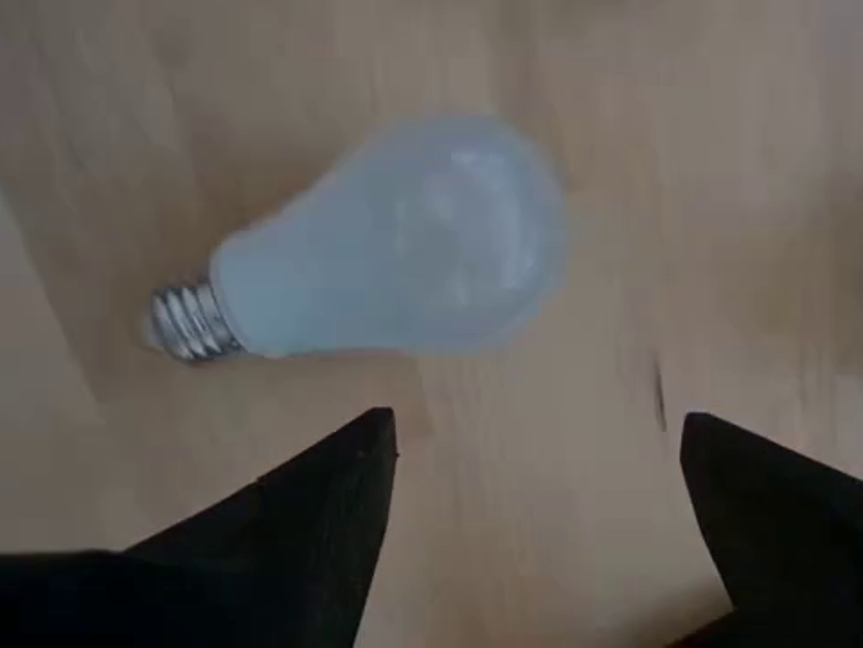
Q: Looking at this photo, what's the depth of the bulb at (405, 260)? No need to be exact.
A: roughly 124 mm
Q: Is the shiny socket stem at (186, 326) leftward or rightward of the gripper?
A: left
Q: The bulb at (405, 260): lateral and vertical shift needed to align the TCP? No need to be exact.
A: 27 mm left; 25 mm up
Q: With 70 mm more along my pointing direction, would I still be short of the shiny socket stem at (186, 326)? (yes/no)
A: no
